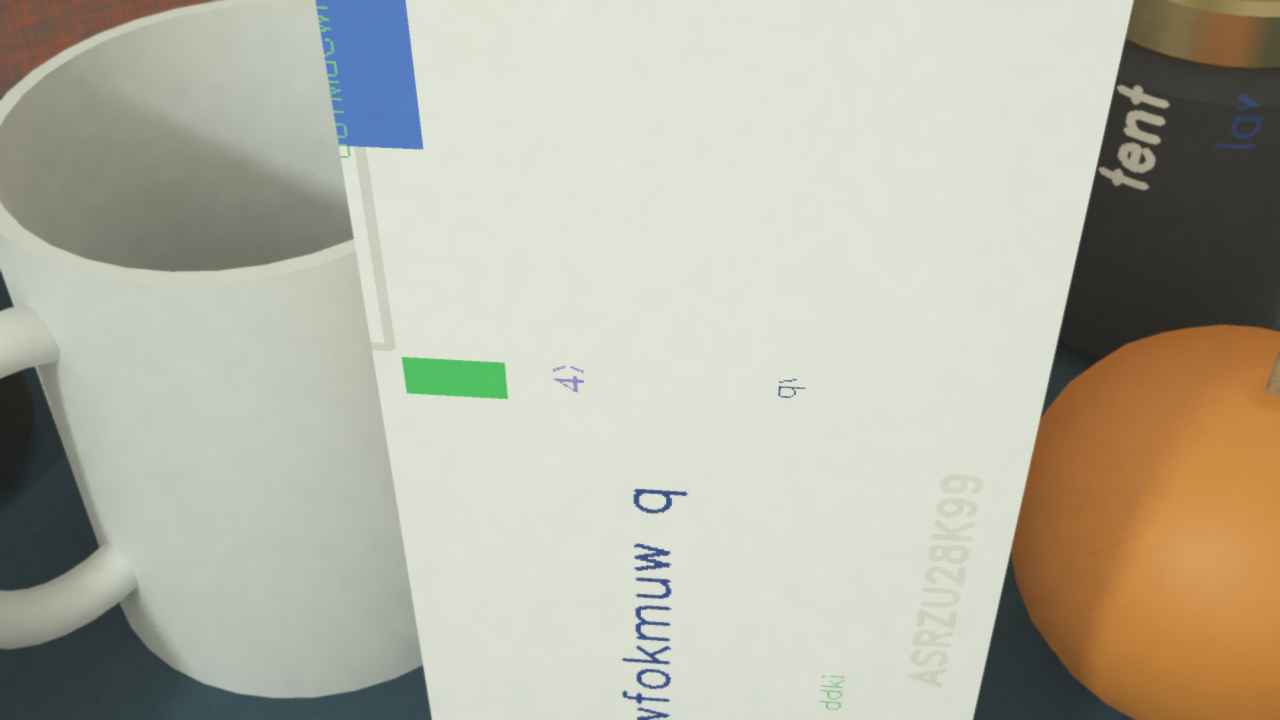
estimated 3D distance, the spot at pixel [222, 559] to the spot at pixel [453, 527]: 8.9cm
the spot at pixel [1163, 49] observed depth: 30.8cm
farther-by the spot at pixel [222, 559] vs the spot at pixel [389, 149]: 11.1cm
lens-to-spot at pixel [692, 473] distance: 18.6cm
